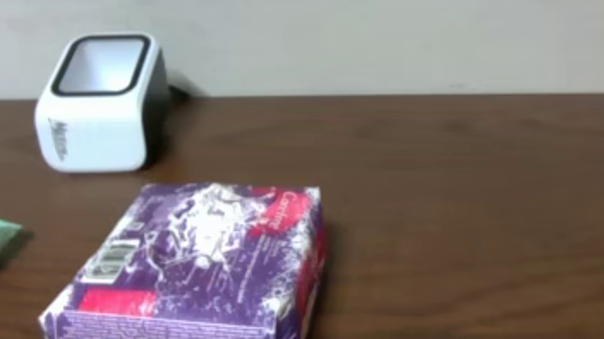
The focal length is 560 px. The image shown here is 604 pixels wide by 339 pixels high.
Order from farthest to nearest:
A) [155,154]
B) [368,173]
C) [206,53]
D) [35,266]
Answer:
1. [206,53]
2. [155,154]
3. [368,173]
4. [35,266]

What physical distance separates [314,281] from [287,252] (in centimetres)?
3.2

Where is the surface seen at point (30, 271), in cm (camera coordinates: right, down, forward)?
(-17.8, 6.8, 38.9)

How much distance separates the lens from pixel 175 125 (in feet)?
1.861

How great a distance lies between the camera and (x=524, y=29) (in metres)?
0.547

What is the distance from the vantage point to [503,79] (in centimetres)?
57.6

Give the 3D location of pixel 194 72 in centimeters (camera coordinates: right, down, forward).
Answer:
(-11.1, -10.3, 61.2)

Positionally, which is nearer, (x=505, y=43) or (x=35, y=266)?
(x=35, y=266)

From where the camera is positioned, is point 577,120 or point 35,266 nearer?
point 35,266

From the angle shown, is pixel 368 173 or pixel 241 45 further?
pixel 241 45

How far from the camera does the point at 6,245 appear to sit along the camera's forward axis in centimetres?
41.7

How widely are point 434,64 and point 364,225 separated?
250mm

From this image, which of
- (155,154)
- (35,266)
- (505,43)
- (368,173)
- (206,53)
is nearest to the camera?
(35,266)

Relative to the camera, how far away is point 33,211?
452mm

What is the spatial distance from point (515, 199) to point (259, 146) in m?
0.232

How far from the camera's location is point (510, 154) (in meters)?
0.474

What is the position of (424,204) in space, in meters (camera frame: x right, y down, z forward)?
(0.095, 0.027, 0.419)

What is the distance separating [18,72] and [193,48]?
19.4 cm

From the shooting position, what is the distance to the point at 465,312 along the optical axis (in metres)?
0.318

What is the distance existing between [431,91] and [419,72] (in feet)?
0.085

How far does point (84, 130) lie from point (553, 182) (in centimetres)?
38.1

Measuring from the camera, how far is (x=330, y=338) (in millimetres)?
312

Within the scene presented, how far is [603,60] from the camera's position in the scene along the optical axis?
1.812 feet
